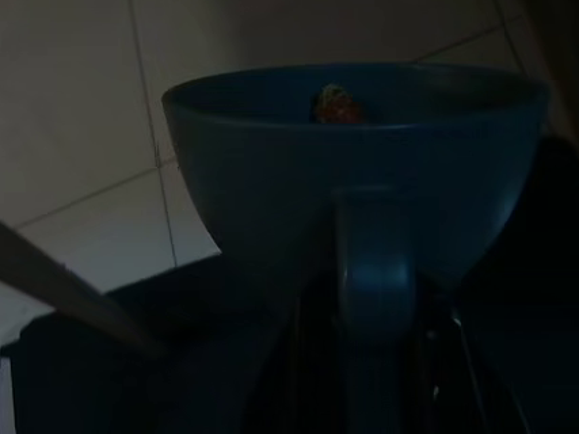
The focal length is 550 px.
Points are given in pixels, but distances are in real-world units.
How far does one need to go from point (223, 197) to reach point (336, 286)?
0.149 feet

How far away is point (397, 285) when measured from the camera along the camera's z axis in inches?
3.28

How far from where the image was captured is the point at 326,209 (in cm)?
10.6

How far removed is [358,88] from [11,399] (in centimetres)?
49.8

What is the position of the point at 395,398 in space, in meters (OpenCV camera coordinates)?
(0.016, 0.028, 0.082)

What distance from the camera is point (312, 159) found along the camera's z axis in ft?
0.339

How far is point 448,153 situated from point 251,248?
50mm

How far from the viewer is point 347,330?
8.5cm

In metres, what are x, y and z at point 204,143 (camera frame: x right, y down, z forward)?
(-0.018, -0.016, 0.122)

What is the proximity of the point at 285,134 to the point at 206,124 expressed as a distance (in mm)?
21

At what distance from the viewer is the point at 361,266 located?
0.084 meters

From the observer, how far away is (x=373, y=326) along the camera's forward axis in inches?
3.28

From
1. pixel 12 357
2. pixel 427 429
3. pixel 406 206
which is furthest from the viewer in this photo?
pixel 12 357

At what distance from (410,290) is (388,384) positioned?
0.015 m

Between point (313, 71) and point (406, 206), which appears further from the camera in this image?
point (313, 71)

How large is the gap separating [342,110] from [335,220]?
0.135 metres

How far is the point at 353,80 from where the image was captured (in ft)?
0.795

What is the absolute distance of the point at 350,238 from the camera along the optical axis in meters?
0.089

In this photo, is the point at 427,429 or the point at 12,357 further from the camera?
the point at 12,357

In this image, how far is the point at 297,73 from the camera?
0.786ft

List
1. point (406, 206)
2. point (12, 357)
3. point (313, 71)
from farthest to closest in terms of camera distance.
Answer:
1. point (12, 357)
2. point (313, 71)
3. point (406, 206)

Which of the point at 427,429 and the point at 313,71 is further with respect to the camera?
the point at 313,71

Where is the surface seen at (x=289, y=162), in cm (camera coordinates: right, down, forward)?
(0.0, -1.0, 10.6)
